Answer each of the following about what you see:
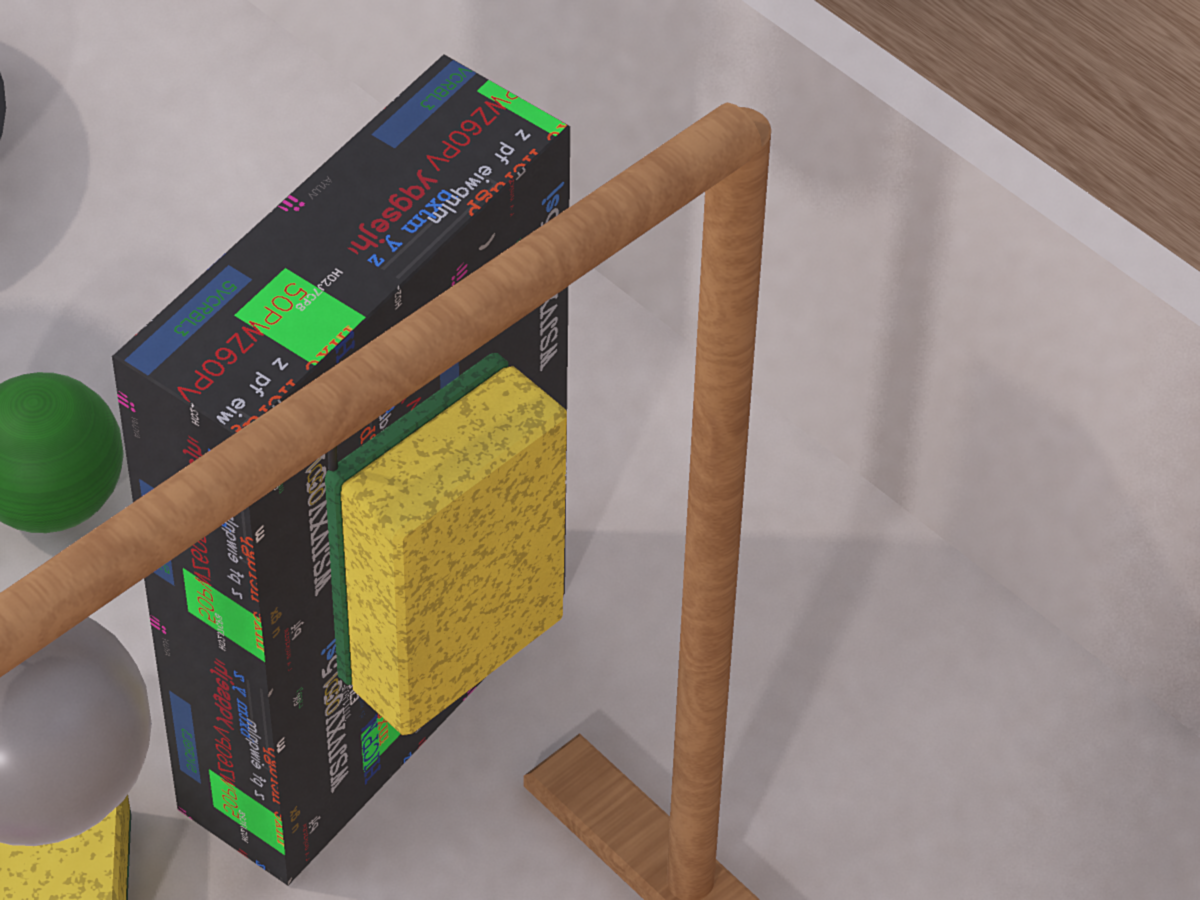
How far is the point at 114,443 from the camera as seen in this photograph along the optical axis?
1.49 meters

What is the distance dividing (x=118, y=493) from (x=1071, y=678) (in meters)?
0.41

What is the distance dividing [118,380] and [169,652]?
6.11 inches

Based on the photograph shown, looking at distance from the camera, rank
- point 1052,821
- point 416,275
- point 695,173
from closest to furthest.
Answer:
1. point 695,173
2. point 416,275
3. point 1052,821

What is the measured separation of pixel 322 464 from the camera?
4.106 feet

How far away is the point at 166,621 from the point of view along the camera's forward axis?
1.32 m

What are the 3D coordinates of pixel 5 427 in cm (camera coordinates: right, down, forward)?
(-24.1, -0.9, 147.3)

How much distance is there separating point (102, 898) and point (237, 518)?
0.21m

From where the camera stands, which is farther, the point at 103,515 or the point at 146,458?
the point at 103,515

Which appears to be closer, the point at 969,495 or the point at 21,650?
the point at 21,650

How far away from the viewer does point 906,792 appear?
4.749ft

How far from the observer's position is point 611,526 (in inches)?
60.08

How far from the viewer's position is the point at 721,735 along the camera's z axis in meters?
1.32

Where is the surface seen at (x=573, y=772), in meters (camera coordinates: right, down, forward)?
(-0.010, 0.127, 1.437)

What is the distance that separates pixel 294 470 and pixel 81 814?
4.30 inches

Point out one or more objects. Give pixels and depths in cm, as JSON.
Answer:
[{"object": "ball", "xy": [55, 452], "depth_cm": 147.2}]

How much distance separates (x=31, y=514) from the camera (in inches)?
58.35

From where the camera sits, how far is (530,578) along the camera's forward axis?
3.559 ft
